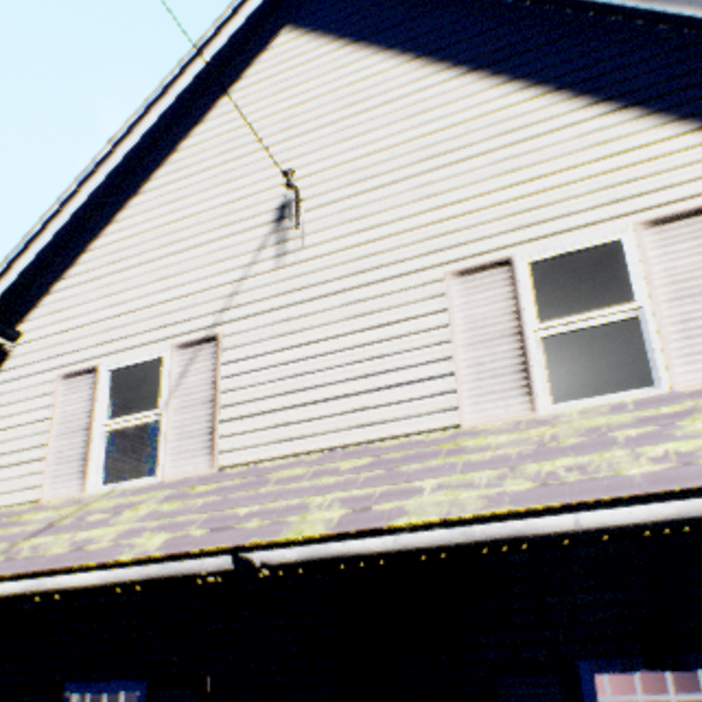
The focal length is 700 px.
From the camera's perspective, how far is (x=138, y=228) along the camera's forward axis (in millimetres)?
9081

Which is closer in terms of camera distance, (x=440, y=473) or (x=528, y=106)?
(x=440, y=473)

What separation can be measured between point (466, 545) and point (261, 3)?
758 cm

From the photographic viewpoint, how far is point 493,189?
22.9ft

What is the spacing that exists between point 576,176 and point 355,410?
9.96ft

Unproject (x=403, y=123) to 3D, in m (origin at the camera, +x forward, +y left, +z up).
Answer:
(7.80, -0.58, 2.50)

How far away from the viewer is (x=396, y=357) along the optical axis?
6.73 m

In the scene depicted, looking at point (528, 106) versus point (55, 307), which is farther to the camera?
point (55, 307)

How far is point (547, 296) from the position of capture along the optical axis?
8660mm

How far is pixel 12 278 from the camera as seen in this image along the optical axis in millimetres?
9156

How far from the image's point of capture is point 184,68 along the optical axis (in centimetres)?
915

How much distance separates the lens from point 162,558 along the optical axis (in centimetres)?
552

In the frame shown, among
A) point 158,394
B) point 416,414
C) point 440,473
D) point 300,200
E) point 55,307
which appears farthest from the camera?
point 158,394

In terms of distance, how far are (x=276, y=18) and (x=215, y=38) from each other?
90cm

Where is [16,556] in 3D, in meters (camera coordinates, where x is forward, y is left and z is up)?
(6.51, 3.13, -1.93)

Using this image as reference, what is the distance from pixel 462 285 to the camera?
6.69m

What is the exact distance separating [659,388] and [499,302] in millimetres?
1576

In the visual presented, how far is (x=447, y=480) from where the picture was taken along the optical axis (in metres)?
5.22

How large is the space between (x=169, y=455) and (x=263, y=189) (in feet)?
10.8

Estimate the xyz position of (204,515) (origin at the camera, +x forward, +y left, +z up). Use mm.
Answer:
(6056, 1273, -1430)

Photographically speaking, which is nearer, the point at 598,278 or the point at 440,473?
the point at 440,473

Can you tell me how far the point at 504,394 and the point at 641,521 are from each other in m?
2.23

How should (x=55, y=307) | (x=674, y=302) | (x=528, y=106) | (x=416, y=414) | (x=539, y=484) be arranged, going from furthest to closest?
(x=55, y=307)
(x=528, y=106)
(x=416, y=414)
(x=674, y=302)
(x=539, y=484)
